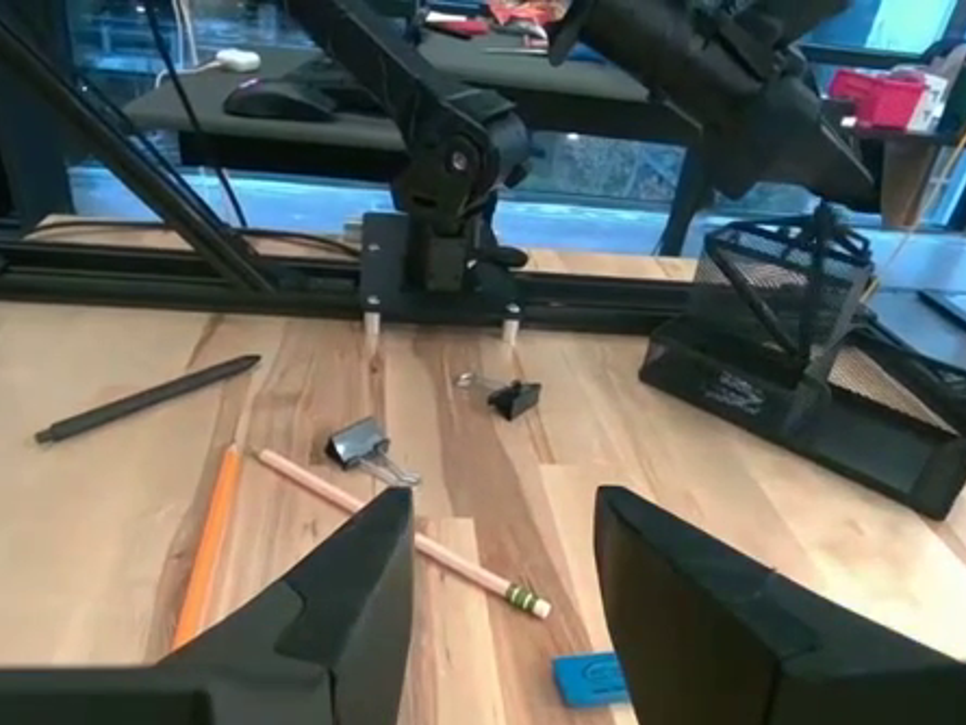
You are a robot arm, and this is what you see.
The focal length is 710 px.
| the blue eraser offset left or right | right: 4.7 cm |
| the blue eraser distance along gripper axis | 13.0 cm |
